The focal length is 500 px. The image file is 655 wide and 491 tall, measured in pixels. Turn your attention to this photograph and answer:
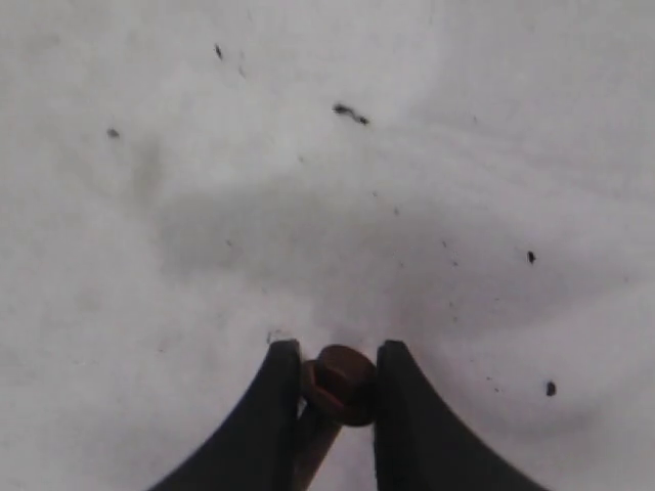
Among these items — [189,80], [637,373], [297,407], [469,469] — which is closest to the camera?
[469,469]

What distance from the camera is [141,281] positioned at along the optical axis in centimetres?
15.1

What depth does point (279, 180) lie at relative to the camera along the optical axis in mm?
148

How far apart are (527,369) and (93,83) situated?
6.24 inches

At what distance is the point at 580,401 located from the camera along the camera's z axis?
0.17 meters

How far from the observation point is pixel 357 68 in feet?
0.47

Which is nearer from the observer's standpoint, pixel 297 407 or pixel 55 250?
pixel 297 407

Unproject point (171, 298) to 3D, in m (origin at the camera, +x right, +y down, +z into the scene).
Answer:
(-0.049, 0.023, 0.153)

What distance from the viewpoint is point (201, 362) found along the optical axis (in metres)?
0.16

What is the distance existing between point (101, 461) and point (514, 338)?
13.9cm

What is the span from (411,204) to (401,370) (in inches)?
2.66

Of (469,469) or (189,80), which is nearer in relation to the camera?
(469,469)

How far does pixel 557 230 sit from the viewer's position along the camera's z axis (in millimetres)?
155

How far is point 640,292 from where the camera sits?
0.528 feet

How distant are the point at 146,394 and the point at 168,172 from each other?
7.1cm

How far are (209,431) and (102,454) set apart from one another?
114 millimetres

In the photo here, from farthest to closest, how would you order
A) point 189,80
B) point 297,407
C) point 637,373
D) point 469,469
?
point 637,373, point 189,80, point 297,407, point 469,469

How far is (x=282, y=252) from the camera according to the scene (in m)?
0.15

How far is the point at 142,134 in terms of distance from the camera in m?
0.14

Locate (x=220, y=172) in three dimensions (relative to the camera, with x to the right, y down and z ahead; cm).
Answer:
(-3.3, -1.5, 14.6)

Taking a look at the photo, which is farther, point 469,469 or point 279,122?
point 279,122

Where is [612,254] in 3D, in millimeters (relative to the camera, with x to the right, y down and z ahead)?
(87, 10, 158)

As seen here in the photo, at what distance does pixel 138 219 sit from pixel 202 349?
0.147 ft
